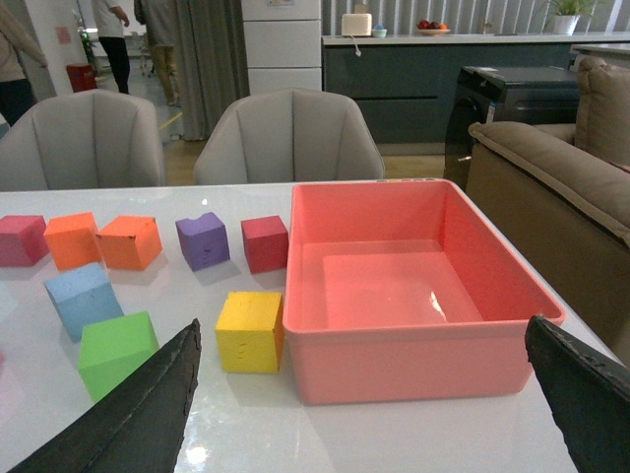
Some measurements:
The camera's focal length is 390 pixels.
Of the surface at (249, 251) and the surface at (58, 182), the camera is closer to the surface at (249, 251).
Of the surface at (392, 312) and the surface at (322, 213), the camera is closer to the surface at (392, 312).
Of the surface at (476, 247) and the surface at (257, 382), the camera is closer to the surface at (257, 382).
